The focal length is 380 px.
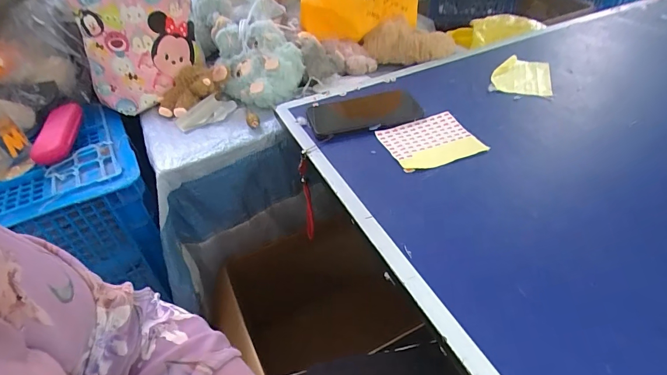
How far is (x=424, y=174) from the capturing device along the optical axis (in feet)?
1.54

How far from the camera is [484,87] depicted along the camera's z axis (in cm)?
61.8

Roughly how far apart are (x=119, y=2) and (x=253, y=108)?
245mm

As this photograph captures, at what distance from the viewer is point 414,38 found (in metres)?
0.71

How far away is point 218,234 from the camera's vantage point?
657 millimetres

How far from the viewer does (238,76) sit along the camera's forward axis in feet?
2.17

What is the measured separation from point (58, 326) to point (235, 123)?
434 millimetres

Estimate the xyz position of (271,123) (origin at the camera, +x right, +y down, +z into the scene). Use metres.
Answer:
(-0.099, -0.104, 0.609)

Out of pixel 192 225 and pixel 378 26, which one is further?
pixel 378 26

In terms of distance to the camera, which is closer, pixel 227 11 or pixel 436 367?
pixel 436 367

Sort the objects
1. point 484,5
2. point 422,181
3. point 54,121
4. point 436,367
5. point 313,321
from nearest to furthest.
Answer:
point 436,367 → point 422,181 → point 54,121 → point 313,321 → point 484,5

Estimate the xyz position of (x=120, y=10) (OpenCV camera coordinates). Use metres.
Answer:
(-0.317, -0.264, 0.562)

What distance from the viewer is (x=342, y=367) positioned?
41.4 cm

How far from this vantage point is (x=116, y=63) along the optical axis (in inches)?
23.81

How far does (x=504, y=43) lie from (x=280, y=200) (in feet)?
1.68

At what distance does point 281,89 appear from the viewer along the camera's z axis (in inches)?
25.71

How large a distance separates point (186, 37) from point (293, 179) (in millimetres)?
305

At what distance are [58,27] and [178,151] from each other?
1.001ft

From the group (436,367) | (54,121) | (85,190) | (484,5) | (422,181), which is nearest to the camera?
(436,367)

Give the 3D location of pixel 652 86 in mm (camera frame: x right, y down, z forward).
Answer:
(517, -164, 610)

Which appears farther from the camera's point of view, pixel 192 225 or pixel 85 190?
pixel 192 225

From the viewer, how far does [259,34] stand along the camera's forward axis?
0.66 m

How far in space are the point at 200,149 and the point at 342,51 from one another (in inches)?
13.05
